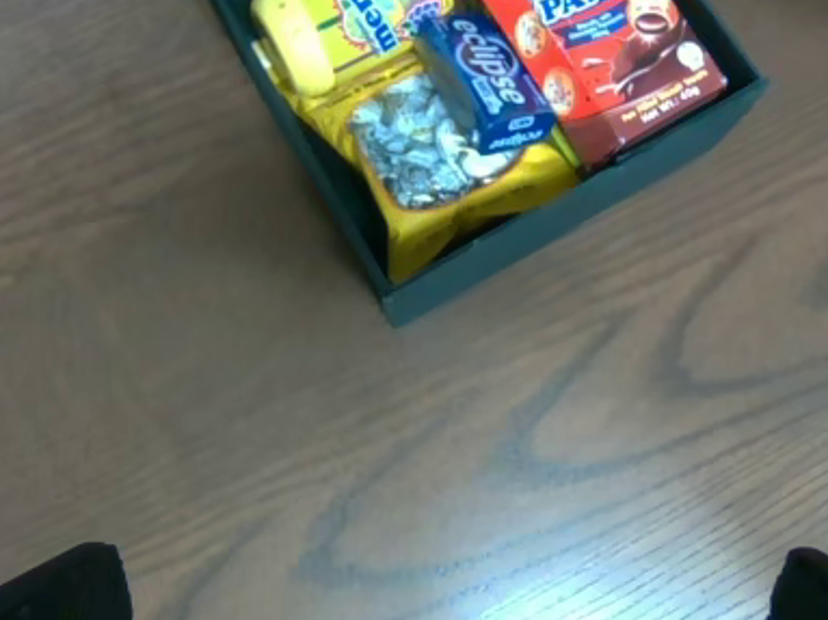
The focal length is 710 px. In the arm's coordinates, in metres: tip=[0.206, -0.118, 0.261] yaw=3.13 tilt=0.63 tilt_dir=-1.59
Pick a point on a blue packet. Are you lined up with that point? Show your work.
Blue packet: pixel (487, 85)
Going straight down, the gripper lands at: (438, 495)
Offset right in the image ≈ 0.022 m
Offset up in the image ≈ 0.193 m
Image right, in the arm's axes = (cos(yaw), sin(yaw)) = (cos(3.13), sin(3.13)) = (-1.000, 0.012)
Image up, in the arm's axes = (-sin(yaw), cos(yaw)) = (-0.012, -1.000)
Move = offset right × image right + offset up × image up = 0.022 × (-1.000, 0.012) + 0.193 × (-0.012, -1.000) = (-0.024, -0.193) m
Goal = tip + move = (0.206, -0.118) + (-0.024, -0.193) = (0.182, -0.311) m
Length of the move = √((-0.024)² + (-0.193)²) = 0.194 m
Lined up (within 0.02 m)? 0.194 ≥ 0.02, so no
